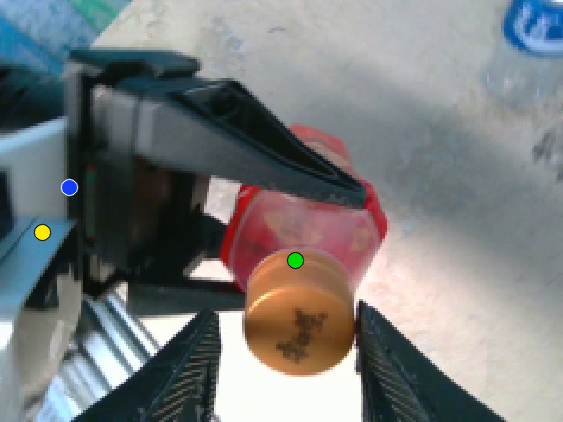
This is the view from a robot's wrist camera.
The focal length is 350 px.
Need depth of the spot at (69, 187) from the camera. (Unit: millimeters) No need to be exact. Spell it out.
One hundred twenty-three millimetres.
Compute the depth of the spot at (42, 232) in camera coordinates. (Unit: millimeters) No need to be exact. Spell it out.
Eighty-eight millimetres.
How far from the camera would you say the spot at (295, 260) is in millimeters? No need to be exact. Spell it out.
Ninety-three millimetres.
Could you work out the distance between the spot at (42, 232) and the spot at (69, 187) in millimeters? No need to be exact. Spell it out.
Forty millimetres.
